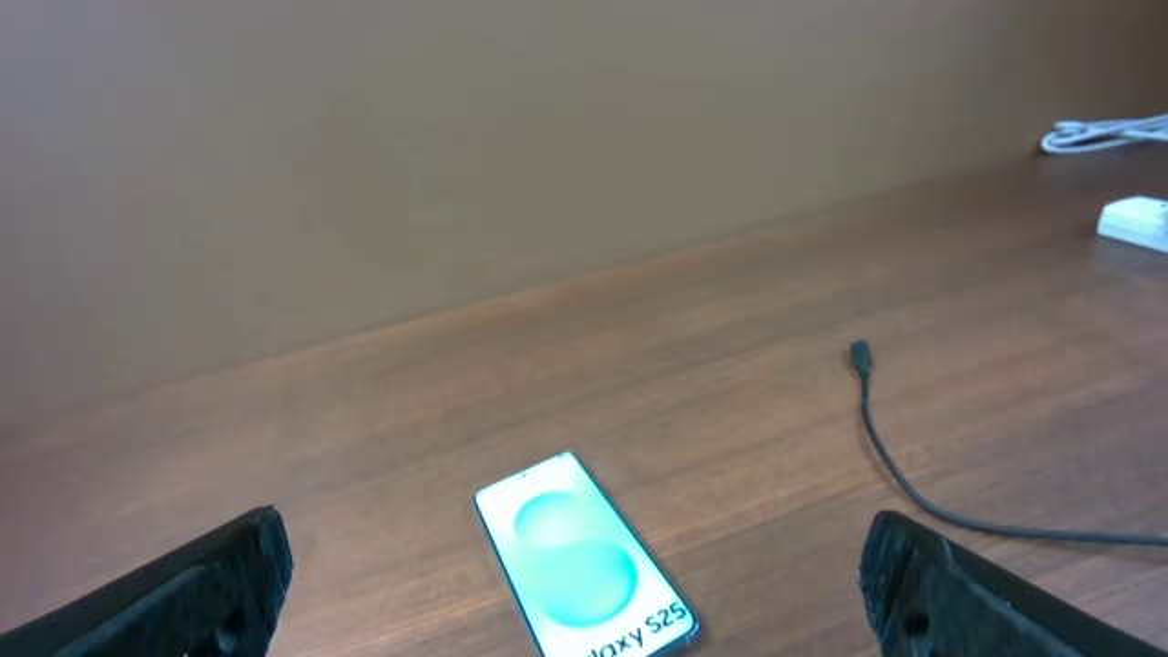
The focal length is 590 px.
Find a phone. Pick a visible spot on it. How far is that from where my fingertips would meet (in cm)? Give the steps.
Where the fingertips would meet: at (579, 539), depth ≈ 9.5 cm
Phone: at (603, 603), depth ≈ 27.9 cm
Ahead = object depth − fingertip depth = 27.9 − 9.5 = 18.4 cm
Right of the fingertips ≈ 0.9 cm
Down from the fingertips ≈ 9.5 cm
Straight-line distance = √(ahead² + right² + down²) = √(18.4² + 0.9² + 9.5²) = 20.7 cm
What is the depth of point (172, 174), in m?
0.504
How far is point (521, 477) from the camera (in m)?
0.367
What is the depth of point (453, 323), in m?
0.593
